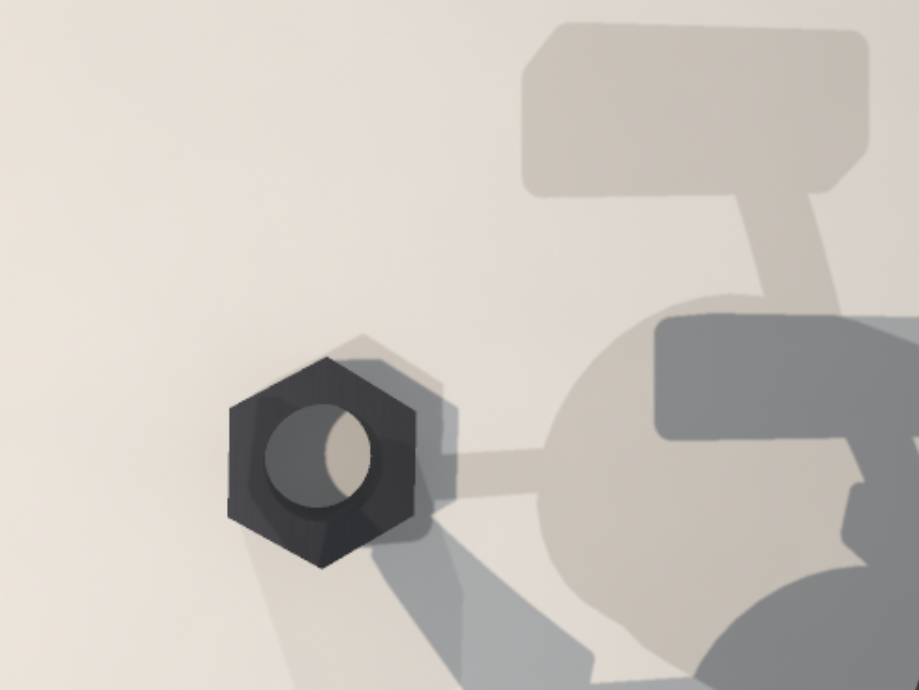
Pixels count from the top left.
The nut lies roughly 80 mm from the fingertips.
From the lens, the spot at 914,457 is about 217 mm away.
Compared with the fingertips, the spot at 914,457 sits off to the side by 131 mm right.
